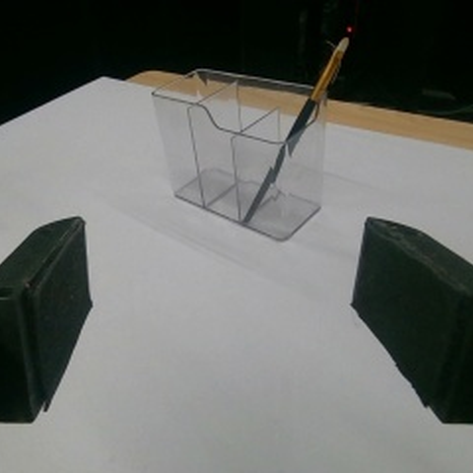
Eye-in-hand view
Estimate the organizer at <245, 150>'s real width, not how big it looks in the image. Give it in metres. 0.133 metres.
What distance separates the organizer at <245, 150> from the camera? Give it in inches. 12.1 inches.
